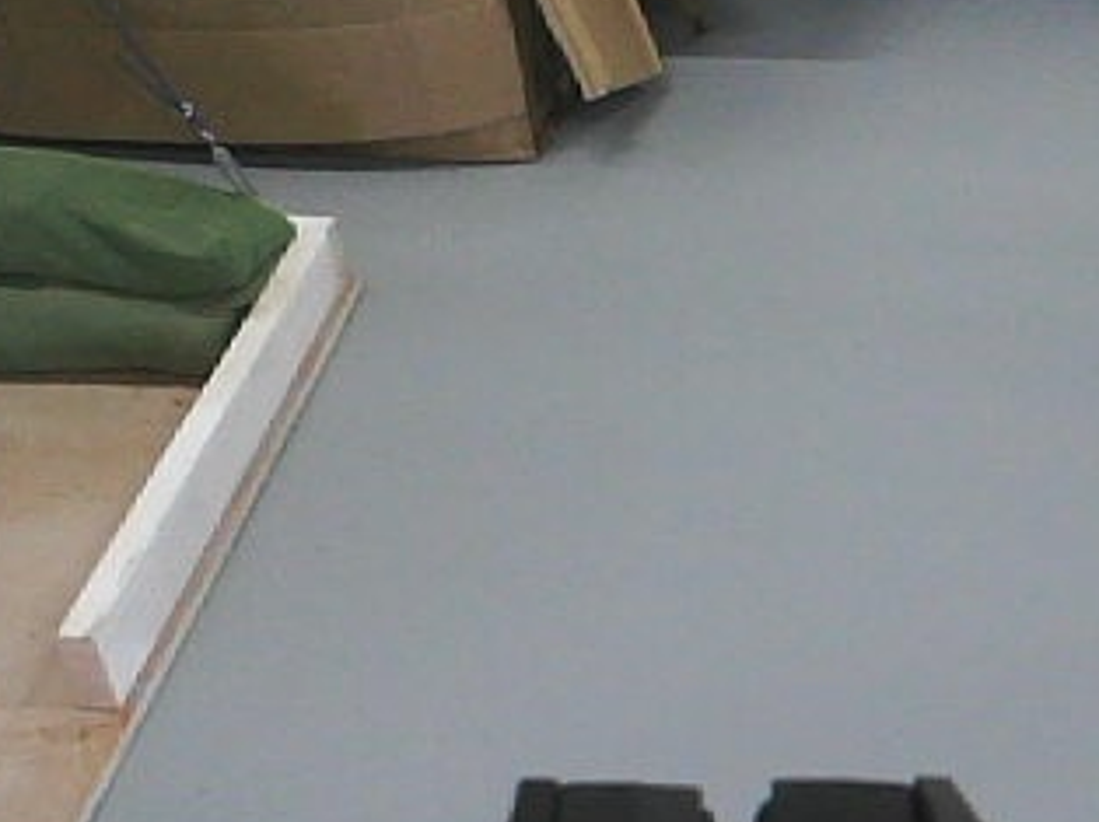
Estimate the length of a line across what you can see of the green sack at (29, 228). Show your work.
Physical size ≈ 12.4 cm
Edges: (26, 278), (35, 153)
Size in pixels = √((35 − 26)² + (278 − 153)²) = 125 px
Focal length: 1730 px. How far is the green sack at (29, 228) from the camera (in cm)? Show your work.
Depth = focal length × physical size / size in pixels = 1730 × 12.4 / 125 = 171.6 cm
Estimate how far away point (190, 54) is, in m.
2.04
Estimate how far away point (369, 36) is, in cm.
200.5
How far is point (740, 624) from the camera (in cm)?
146.2
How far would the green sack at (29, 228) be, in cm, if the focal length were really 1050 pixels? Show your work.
Depth = focal length × physical size / size in pixels = 1050 × 12.4 / 125 = 104.2 cm
